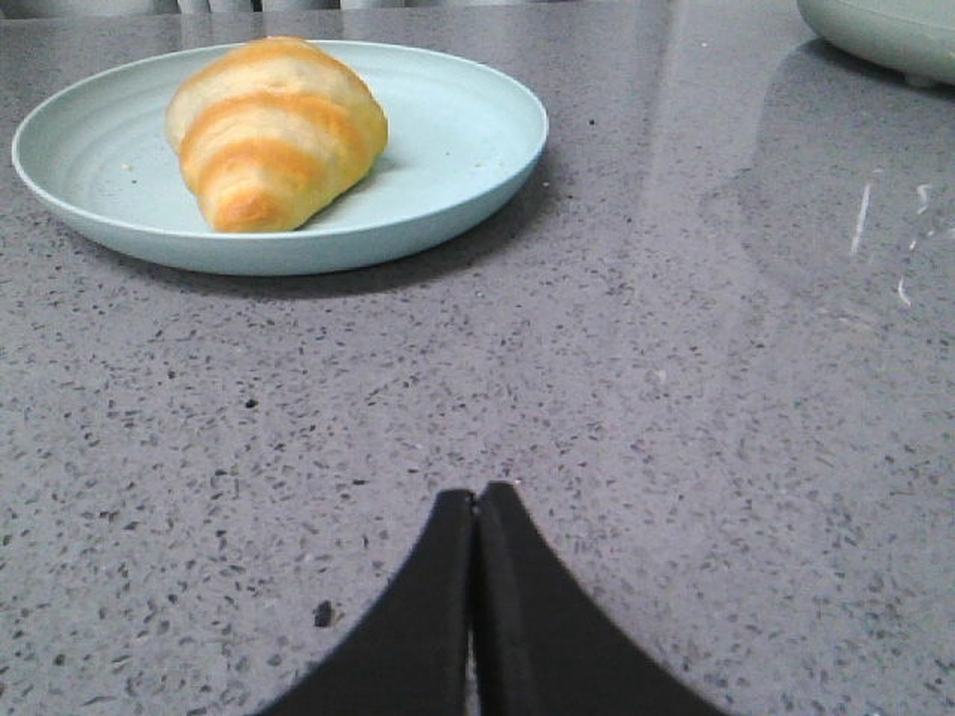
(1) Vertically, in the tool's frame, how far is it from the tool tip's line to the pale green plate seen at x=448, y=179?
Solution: up 0.028m
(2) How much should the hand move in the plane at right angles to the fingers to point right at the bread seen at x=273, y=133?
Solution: left 0.071m and up 0.049m
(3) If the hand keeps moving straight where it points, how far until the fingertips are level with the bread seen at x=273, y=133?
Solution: 0.167m
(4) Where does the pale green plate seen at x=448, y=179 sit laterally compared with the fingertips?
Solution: left 0.012m
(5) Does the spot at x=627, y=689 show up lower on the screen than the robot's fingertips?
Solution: yep
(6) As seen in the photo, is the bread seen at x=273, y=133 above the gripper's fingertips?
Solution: yep
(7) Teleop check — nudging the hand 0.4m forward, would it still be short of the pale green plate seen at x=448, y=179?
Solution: nope
